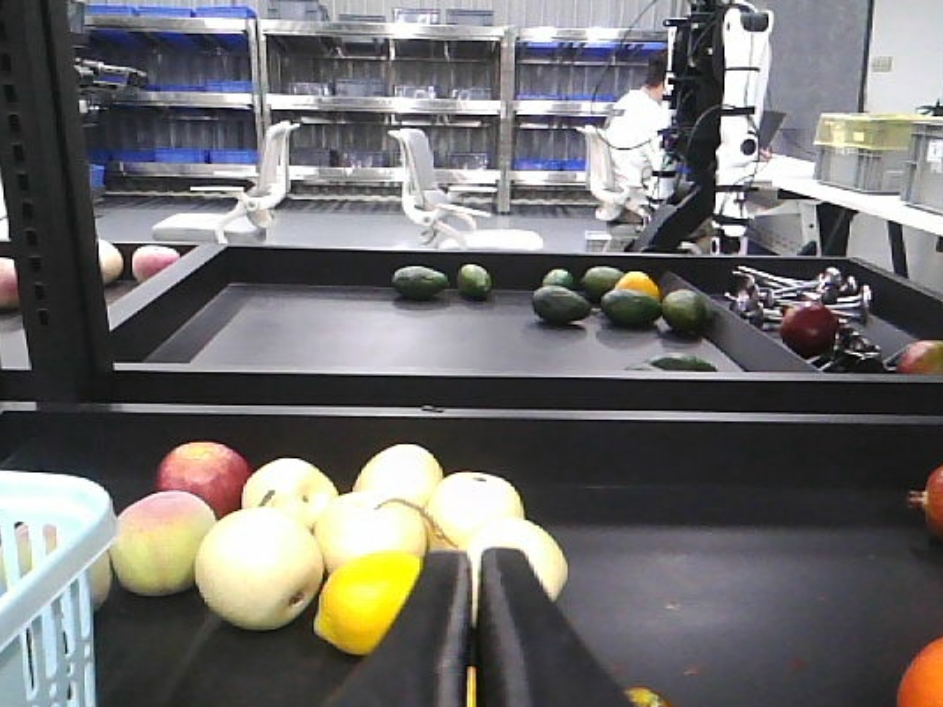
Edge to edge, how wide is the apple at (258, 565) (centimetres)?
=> About 8.3 cm
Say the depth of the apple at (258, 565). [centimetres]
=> About 58.3 cm
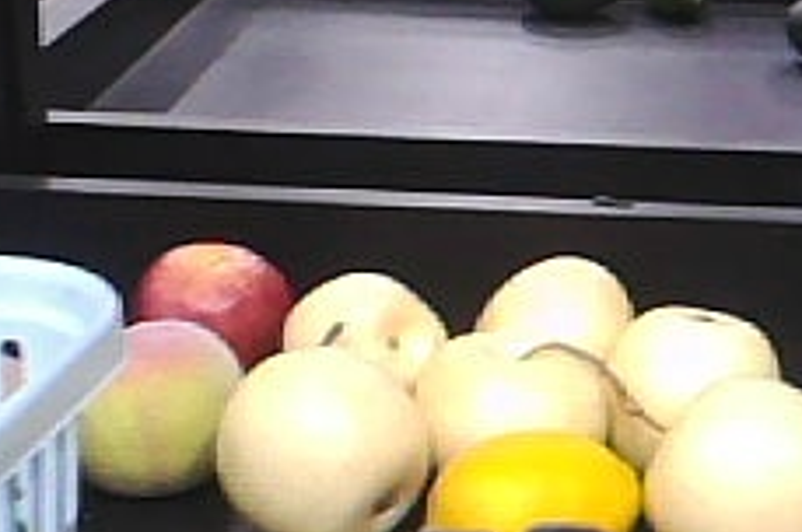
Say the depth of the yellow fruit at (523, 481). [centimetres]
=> About 64.8 cm
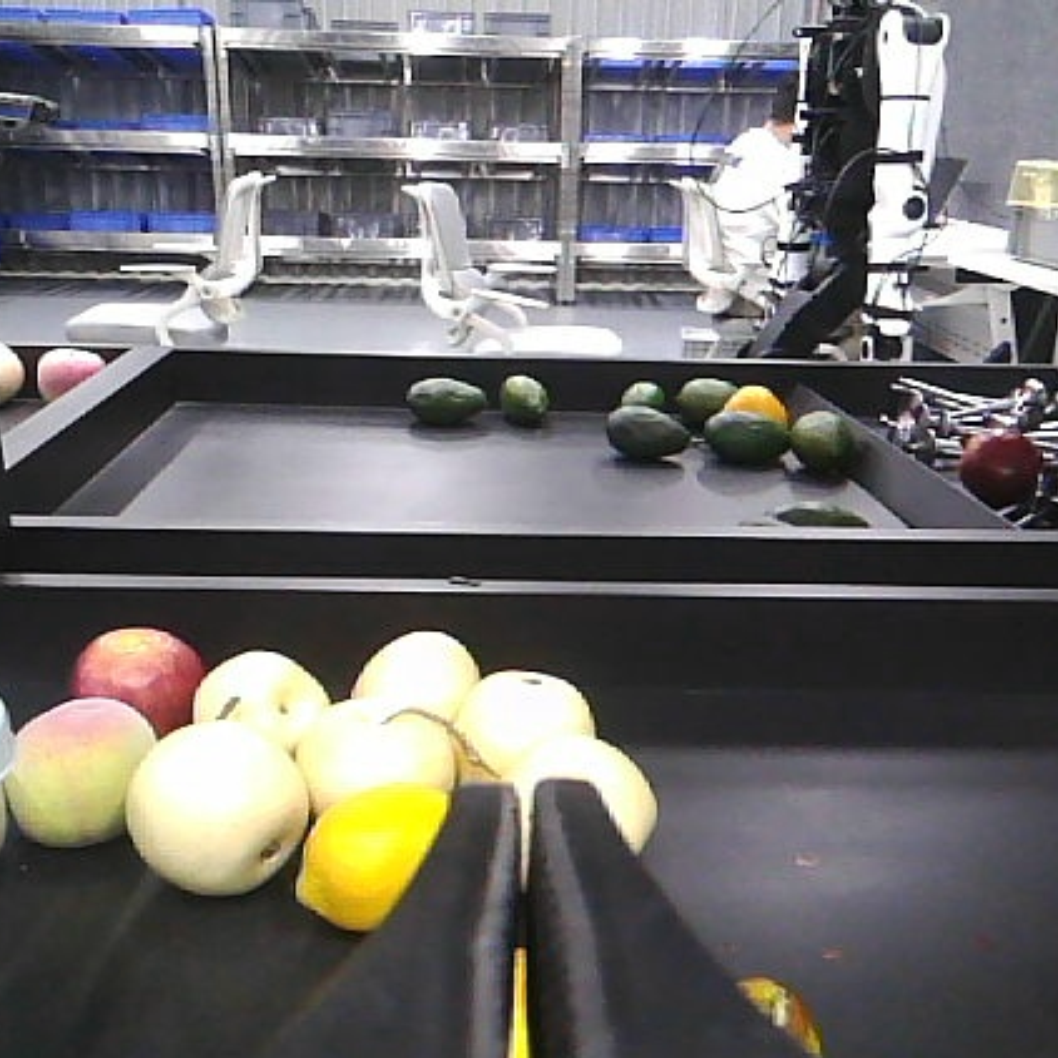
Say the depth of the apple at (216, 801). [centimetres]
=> About 58.3 cm
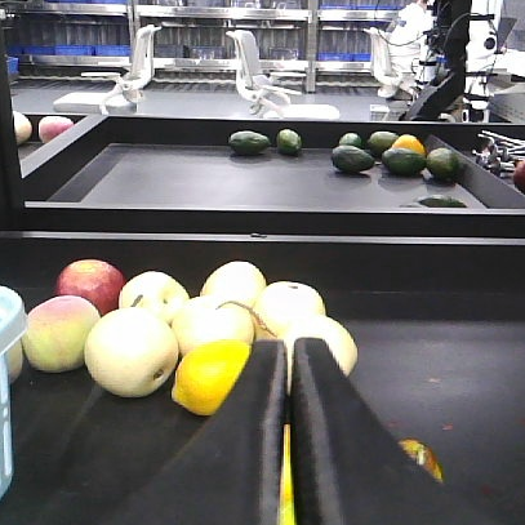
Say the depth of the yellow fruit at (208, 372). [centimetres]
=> About 56.2 cm
